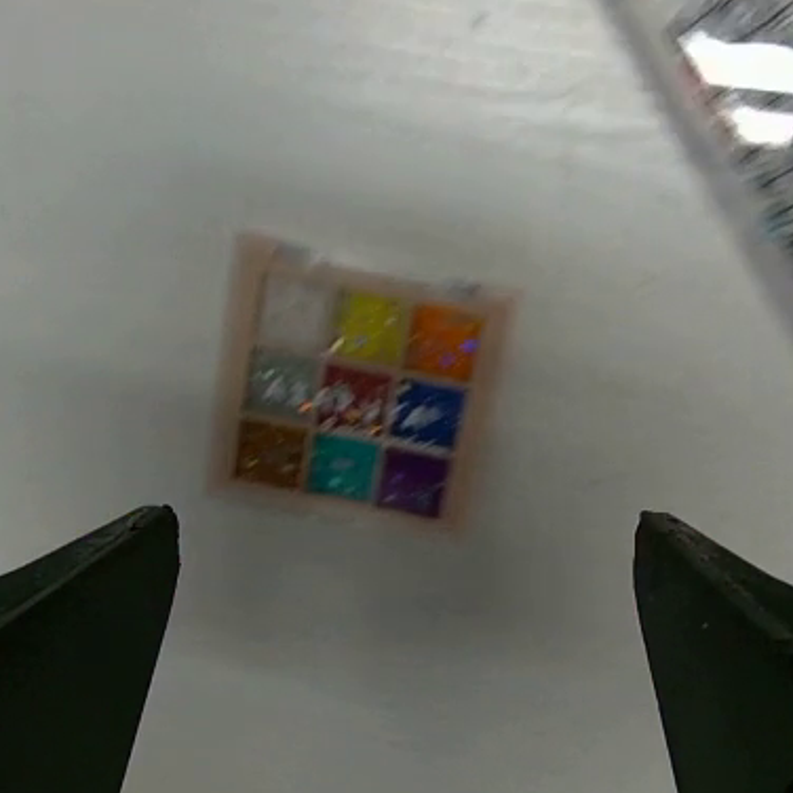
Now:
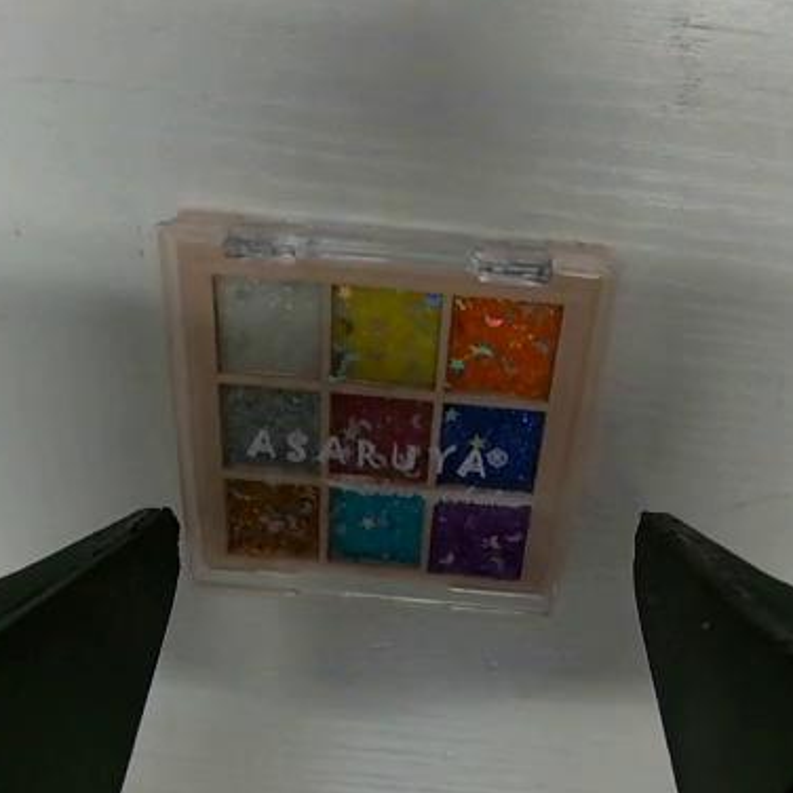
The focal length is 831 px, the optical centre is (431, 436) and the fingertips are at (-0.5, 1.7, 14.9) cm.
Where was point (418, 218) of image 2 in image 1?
[397, 253]
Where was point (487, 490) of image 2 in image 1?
[423, 444]
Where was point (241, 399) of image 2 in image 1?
[264, 362]
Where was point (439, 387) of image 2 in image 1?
[399, 365]
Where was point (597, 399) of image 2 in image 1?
[501, 385]
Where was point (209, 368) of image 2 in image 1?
[247, 336]
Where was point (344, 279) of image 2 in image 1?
[346, 285]
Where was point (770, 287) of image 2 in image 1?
[612, 322]
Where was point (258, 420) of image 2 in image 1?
[273, 376]
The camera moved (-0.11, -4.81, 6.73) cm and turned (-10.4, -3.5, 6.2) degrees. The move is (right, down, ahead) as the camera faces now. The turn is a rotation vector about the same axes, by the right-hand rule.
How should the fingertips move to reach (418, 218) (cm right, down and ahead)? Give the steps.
Same point in image 1: (397, 253)
Lens distortion: small
Corrected for the turn = (397, 253) rotated by (10.4, 3.5, -6.2) degrees = (418, 89)
Disparity in y = 89 - 218 = -129 px
Pixels from centre = 89 - 436 = -347 px
Depth = (focal length * move down - pixels from centre * move ahead) / disparity = (831 * (-4.81) - (-347) * 6.73) / (-129) = (-3997.11 - (-2335.31)) / (-129) = -1661.8 / (-129) = 12.9 cm
Right of the camera = (x - centre x) * depth / focal length = (418 - 431) * 12.9 / 831 = -0.2 cm
Down from the camera = (y - centre y) * depth / focal length = (218 - 436) * 12.9 / 831 = -3.4 cm
From the fingertips = (right, down, depth) - fingertips = (-0.2, -3.4, 12.9) - (-0.5, 1.7, 14.9) = (0.3, -5.1, -2.0) cm
Between the fingers? no
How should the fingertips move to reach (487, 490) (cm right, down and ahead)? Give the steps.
Same point in image 1: (423, 444)
Lens distortion: small
Corrected for the turn = (423, 444) rotated by (10.4, 3.5, -6.2) degrees = (467, 290)
Disparity in y = 290 - 490 = -200 px
Pixels from centre = 290 - 436 = -146 px
Depth = (focal length * move down - pixels from centre * move ahead) / disparity = (831 * (-4.81) - (-146) * 6.73) / (-200) = (-3997.11 - (-982.58)) / (-200) = -3014.53 / (-200) = 15.1 cm
Right of the camera = (x - centre x) * depth / focal length = (487 - 431) * 15.1 / 831 = 1.0 cm
Down from the camera = (y - centre y) * depth / focal length = (490 - 436) * 15.1 / 831 = 1.0 cm
From the fingertips = (right, down, depth) - fingertips = (1.0, 1.0, 15.1) - (-0.5, 1.7, 14.9) = (1.5, -0.7, 0.2) cm
Between the fingers? maybe
